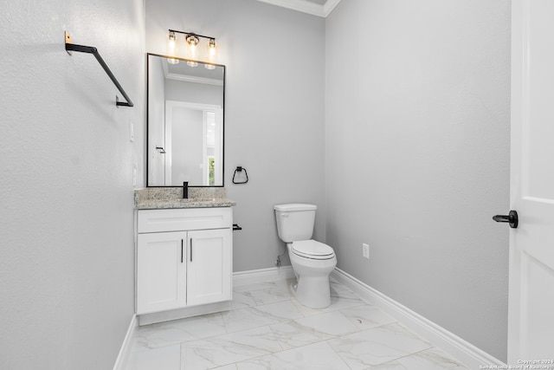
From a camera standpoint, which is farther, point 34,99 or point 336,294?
point 336,294

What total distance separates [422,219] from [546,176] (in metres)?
0.93

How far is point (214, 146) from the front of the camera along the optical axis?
93.0 inches

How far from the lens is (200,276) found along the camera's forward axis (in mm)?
1850

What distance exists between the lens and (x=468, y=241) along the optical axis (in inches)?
54.7

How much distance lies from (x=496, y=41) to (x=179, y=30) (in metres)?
2.28

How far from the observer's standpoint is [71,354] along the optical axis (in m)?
0.75

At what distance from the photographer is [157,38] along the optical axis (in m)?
2.20

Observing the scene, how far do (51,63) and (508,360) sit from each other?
1.71m

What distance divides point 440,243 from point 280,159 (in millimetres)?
1543

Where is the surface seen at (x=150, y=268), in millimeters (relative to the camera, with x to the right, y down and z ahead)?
(-860, 563, 1735)

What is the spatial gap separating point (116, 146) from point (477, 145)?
1.83m

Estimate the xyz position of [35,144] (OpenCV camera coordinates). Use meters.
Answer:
(-0.53, -0.09, 0.56)

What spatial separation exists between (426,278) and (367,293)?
0.61m

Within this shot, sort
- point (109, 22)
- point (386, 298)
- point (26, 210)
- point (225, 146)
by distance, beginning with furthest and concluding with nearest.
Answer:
point (225, 146) → point (386, 298) → point (109, 22) → point (26, 210)

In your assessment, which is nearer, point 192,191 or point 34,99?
point 34,99

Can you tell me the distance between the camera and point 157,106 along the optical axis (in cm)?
220

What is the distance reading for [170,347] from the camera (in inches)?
61.8

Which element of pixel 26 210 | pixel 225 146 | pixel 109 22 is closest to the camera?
pixel 26 210

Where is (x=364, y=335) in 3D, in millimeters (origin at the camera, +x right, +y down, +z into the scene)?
(579, 992, 1686)

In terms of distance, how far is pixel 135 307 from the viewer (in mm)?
1691

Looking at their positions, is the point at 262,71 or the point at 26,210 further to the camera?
the point at 262,71

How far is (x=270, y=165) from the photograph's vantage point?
8.38 ft
